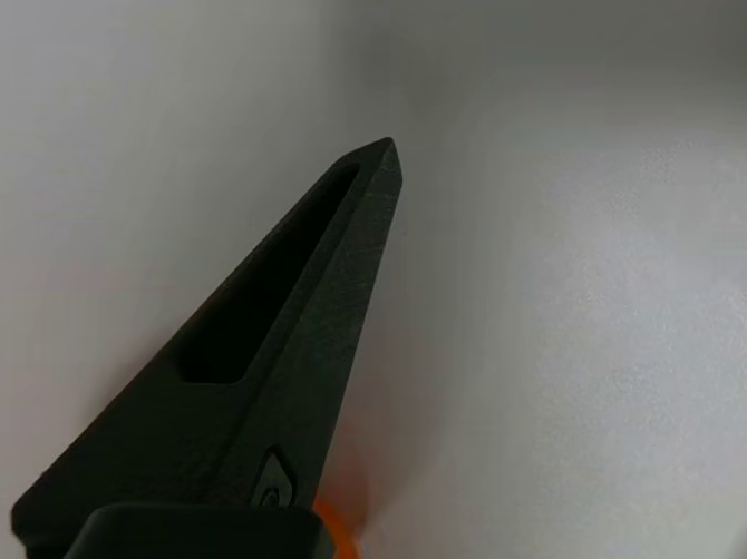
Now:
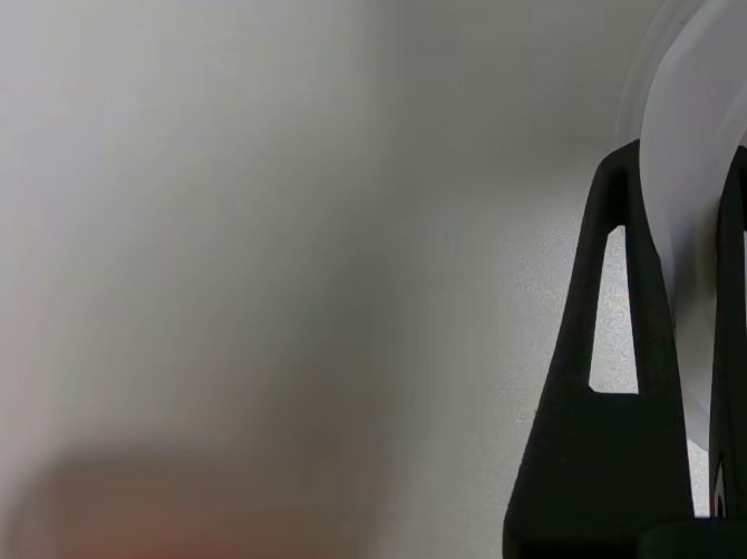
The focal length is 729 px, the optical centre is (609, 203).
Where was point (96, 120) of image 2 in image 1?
[191, 35]
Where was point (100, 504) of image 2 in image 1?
hidden
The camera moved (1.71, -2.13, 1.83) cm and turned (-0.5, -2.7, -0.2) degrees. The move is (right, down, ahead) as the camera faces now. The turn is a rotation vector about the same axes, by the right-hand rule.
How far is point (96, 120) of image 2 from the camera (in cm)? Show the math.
Same point in image 1: (191, 35)
Lens distortion: small
Corrected for the turn = (191, 35) rotated by (0.5, 2.7, 0.2) degrees = (235, 31)
Disparity in x = 235 - 96 = 139 px
Pixels from centre = 235 - 609 = -374 px
Depth = (focal length · move right - pixels from centre · move ahead) / disparity = (729 · 1.71 - (-374) · 1.83) / 139 = (1246.59 - (-684.42)) / 139 = 1931.01 / 139 = 13.9 cm
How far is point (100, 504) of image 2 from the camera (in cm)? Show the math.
Same point in image 1: hidden, so can't triangulate
Depth ≈ 16.4 cm
